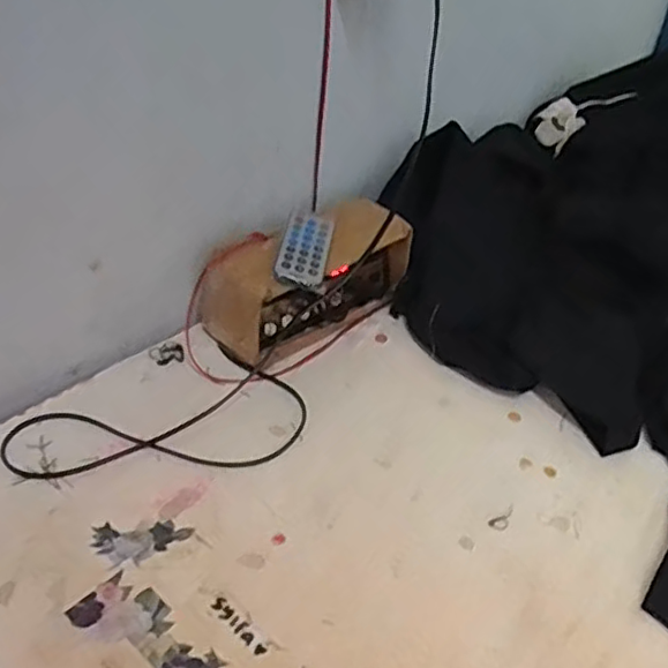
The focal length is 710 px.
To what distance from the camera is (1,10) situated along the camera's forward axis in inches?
9.78

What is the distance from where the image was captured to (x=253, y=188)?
58.8 cm

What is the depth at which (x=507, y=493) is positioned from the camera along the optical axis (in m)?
0.51

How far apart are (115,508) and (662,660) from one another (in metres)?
0.35

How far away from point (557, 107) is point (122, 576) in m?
0.72

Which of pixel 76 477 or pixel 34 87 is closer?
pixel 34 87

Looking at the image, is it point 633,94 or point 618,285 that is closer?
point 618,285

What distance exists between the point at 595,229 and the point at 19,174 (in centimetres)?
46.3

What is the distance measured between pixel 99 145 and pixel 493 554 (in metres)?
0.36

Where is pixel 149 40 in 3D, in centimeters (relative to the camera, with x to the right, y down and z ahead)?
(-9.8, -15.5, 38.1)

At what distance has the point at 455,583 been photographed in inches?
17.76

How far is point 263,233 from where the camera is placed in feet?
1.96

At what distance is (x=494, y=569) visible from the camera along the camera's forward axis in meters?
0.46

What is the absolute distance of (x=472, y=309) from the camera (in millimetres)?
614

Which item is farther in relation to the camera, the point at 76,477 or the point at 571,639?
the point at 76,477

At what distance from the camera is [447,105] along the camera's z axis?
76.1cm

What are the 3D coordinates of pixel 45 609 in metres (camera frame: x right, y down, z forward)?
(-0.170, 0.163, 0.419)

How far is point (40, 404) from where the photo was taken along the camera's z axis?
0.54 m

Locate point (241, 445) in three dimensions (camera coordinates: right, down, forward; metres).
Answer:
(-0.068, 0.082, 0.524)

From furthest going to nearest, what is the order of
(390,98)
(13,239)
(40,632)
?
(390,98) → (13,239) → (40,632)

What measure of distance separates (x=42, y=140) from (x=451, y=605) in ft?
1.18

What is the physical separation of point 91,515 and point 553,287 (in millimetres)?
406

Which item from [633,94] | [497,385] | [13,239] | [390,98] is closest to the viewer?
[13,239]
